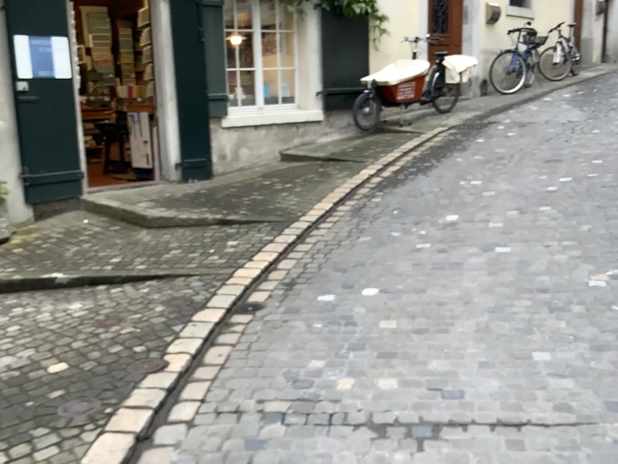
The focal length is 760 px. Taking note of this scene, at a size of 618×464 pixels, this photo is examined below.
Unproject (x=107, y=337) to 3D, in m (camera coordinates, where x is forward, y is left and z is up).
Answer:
(4.08, 1.10, -0.58)

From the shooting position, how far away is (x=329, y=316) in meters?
4.29

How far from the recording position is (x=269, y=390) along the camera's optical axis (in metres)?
3.43

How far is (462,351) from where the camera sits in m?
3.69

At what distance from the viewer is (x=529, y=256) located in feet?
16.4

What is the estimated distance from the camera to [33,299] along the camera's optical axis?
4884 millimetres

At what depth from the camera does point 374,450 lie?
2874 millimetres

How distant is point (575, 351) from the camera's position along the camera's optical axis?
3595mm

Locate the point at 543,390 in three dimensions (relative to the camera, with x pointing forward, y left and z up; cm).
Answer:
(325, -99, -67)

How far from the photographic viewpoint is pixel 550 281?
4533mm

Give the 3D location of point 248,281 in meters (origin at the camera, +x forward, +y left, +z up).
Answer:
(4.97, 0.40, -0.33)

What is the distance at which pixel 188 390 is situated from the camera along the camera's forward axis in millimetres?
3465
